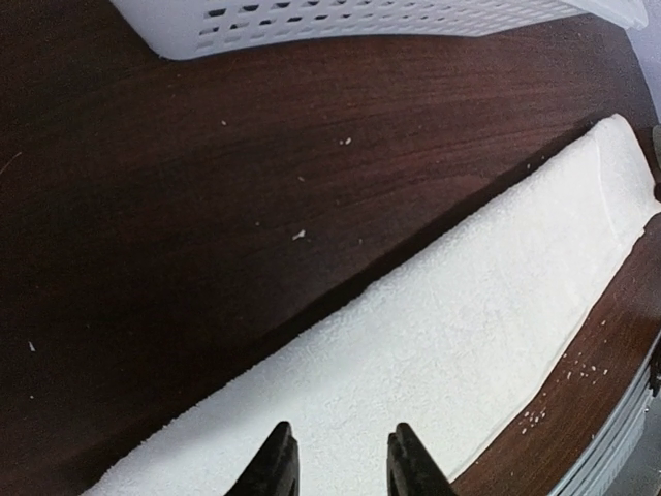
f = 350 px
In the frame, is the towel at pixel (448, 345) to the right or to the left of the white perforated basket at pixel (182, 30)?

Right.

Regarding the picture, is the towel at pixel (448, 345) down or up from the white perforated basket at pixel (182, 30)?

Down.

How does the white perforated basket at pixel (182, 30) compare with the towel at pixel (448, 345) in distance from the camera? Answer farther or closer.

Closer.

